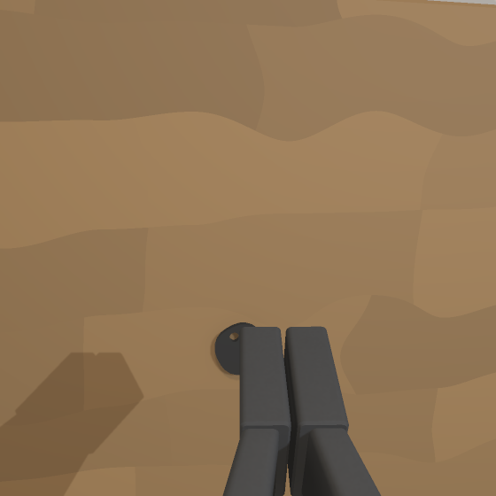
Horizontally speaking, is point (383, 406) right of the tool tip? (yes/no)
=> Yes
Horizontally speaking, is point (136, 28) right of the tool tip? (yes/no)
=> No
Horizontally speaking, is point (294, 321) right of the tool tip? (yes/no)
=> Yes
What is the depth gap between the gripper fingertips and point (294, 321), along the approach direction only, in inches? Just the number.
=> 2.6
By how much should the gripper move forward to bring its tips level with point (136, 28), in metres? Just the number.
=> 0.106
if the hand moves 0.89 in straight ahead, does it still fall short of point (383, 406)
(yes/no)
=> Yes
